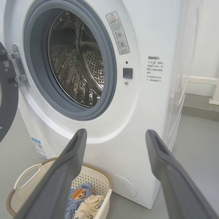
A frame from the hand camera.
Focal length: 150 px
Q1. how far is the surface at column 140, row 112 from the surface at column 218, row 104 in real life
(in inches)
A1. roughly 39.0 inches

Q2. Which of the surface at column 133, row 45 and the surface at column 121, row 84 is the camera farther from?
A2. the surface at column 121, row 84

Q3. Depth estimate for the surface at column 7, row 63, please. (in inches)
A3. roughly 19.4 inches

Q4. Distance of the surface at column 89, row 8 from camera < 10 inches? True or false?
A4. false

